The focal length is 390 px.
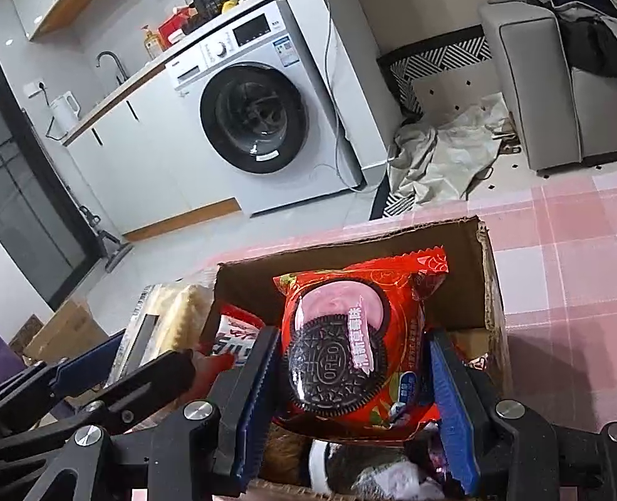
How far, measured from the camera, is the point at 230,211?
2512 mm

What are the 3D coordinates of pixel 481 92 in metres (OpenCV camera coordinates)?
(0.988, -0.928, 1.943)

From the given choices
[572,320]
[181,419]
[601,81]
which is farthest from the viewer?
[601,81]

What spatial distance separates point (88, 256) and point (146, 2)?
213.6 centimetres

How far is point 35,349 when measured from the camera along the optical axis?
1.325 m

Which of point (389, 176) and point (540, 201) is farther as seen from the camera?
point (389, 176)

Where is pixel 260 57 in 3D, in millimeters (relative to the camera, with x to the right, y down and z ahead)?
(-245, -901, 1647)

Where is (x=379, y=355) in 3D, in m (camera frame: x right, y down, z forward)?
(0.019, 0.029, 0.100)

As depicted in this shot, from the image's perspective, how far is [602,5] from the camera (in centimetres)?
97.2

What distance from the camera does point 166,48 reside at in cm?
229.2

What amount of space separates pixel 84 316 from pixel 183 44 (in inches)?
58.25

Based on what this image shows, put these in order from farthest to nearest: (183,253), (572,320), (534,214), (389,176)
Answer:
1. (183,253)
2. (389,176)
3. (534,214)
4. (572,320)

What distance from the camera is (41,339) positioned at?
1.364m

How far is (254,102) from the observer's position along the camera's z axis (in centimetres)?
187.1

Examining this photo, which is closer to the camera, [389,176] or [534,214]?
[534,214]

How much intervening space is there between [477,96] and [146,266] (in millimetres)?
2401

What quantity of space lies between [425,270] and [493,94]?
223.4 cm

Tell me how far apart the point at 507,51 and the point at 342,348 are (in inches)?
49.98

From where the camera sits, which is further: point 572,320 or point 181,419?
point 572,320

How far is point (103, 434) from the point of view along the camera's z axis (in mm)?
70

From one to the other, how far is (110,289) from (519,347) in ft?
9.242

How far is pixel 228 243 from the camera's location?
2.164m

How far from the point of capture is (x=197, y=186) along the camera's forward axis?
2.479 meters
